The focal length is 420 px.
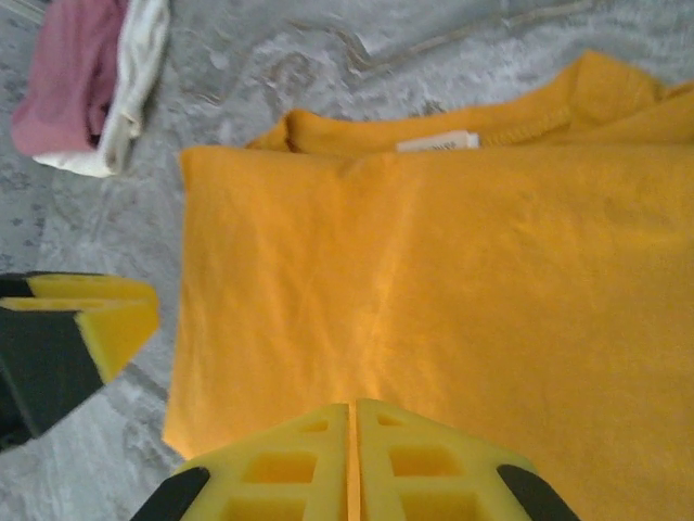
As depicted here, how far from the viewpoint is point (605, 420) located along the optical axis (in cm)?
13.6

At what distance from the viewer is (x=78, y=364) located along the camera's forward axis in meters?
0.181

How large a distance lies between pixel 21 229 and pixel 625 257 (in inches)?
28.05

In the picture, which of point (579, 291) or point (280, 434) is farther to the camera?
point (579, 291)

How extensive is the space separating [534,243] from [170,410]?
250mm

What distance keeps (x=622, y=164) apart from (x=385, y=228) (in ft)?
0.305

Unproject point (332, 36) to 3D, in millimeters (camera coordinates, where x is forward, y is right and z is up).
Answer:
(266, -10, 142)

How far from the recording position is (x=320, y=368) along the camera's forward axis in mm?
201

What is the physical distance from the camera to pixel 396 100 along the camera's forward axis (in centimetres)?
23.0

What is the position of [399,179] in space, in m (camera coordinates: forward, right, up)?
(0.191, 0.023, 0.037)

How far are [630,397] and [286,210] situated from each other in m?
0.170

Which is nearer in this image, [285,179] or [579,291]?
[579,291]

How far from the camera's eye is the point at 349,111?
25.0cm

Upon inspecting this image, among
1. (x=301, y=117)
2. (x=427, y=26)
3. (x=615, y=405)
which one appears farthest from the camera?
(x=301, y=117)

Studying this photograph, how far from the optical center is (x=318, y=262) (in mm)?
212

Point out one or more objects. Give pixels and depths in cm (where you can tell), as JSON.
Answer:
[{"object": "neck label", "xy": [436, 142]}, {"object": "shirt", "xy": [455, 294], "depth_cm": 16.6}]

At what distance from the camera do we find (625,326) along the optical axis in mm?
136

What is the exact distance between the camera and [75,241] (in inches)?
18.78
